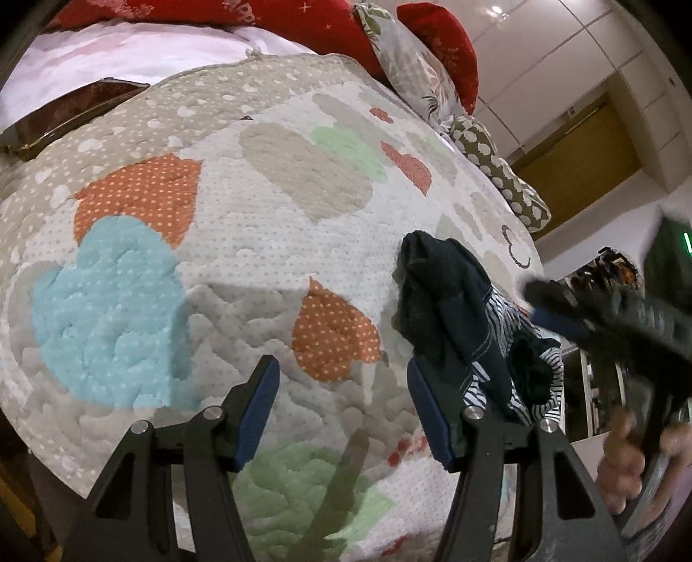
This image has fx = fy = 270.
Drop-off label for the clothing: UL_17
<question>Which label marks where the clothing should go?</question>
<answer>The clothing should go to the spot labelled UL_17.</answer>
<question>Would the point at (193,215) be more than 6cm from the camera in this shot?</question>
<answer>yep</answer>
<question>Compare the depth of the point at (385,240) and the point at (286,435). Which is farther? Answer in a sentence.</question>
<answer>The point at (385,240) sits farther back.</answer>
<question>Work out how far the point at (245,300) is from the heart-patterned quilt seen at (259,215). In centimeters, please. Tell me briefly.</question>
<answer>Somewhere around 5.8cm.</answer>
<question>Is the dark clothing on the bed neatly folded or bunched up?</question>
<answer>The dark clothing is bunched up in a loose heap.</answer>
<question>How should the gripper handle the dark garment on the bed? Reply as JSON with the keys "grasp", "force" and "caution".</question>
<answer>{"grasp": "pinch a raised fold of the fabric between the jaws", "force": "gentle but firm", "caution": "avoid catching the bedding underneath"}</answer>
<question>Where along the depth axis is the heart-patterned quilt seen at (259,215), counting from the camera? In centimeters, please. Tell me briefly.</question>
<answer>15.4cm.</answer>
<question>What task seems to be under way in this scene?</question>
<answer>It looks like someone is using hand-held grippers to pick up or tidy clothes lying on a bed.</answer>
